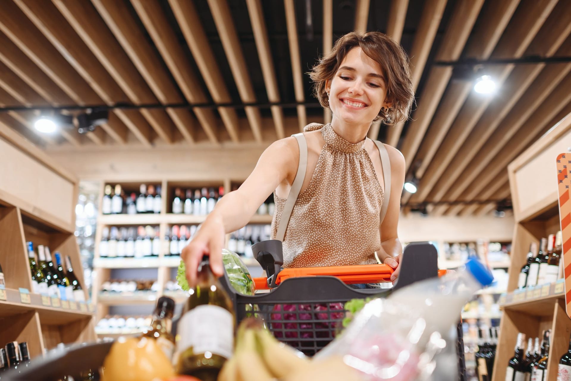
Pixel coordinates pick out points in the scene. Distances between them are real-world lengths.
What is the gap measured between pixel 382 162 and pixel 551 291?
4.47 feet

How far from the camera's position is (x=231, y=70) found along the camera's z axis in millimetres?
5523

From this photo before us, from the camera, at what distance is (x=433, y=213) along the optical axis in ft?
28.6

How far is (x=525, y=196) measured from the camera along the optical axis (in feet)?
9.87

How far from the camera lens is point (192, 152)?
233 inches

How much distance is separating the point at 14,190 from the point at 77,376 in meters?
2.24

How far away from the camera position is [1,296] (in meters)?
2.05

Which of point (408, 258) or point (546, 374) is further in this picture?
point (546, 374)

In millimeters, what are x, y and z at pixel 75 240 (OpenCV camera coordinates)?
(-1482, 352, 3322)

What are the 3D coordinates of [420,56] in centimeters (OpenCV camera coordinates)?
(110, -109, 382)

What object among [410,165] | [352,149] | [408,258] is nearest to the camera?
[408,258]

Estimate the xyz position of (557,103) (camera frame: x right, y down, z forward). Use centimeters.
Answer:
(273, -87, 471)

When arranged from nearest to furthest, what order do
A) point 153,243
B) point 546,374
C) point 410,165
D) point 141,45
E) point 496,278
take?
point 546,374 → point 141,45 → point 153,243 → point 410,165 → point 496,278

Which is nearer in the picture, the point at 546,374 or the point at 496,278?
the point at 546,374

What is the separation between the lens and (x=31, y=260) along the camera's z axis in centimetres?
307

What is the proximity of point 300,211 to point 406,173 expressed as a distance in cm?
566

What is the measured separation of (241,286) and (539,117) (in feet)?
16.6

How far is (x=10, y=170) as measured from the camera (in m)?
2.52

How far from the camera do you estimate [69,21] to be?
3529 mm

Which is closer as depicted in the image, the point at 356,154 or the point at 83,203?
the point at 356,154

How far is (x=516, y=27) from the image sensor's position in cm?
383

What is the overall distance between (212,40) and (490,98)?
9.22 feet

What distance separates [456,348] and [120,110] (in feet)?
15.0
